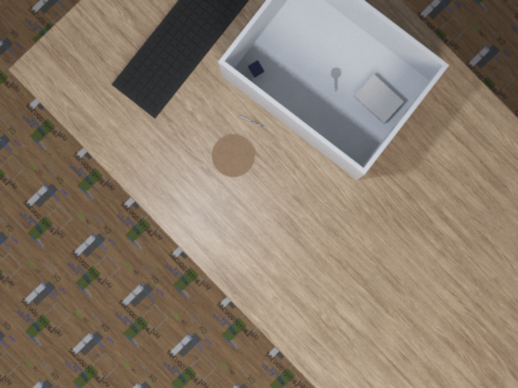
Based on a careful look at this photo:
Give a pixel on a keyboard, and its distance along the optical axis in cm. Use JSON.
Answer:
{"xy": [175, 51], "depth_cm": 264.0}

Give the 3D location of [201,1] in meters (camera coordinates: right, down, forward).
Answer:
(-0.136, -0.455, 2.645)

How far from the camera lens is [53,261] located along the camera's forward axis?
3.57 m

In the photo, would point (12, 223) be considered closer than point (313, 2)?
No

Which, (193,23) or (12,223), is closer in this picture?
(193,23)

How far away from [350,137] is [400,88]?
16.5 cm

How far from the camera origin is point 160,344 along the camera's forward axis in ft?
11.66

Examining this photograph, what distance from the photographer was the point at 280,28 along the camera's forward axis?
8.706 ft

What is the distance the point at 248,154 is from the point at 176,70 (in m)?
0.26

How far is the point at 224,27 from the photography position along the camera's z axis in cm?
264.4

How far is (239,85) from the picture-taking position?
8.422 feet

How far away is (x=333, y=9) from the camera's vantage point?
104.49 inches

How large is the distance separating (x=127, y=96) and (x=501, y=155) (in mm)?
890

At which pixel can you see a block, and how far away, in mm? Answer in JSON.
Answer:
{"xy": [256, 69], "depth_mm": 2620}

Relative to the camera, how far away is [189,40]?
8.665 feet

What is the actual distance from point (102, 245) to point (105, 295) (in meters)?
0.16

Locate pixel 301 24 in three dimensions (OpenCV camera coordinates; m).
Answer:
(0.100, -0.401, 2.653)

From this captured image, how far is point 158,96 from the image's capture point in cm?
263.9
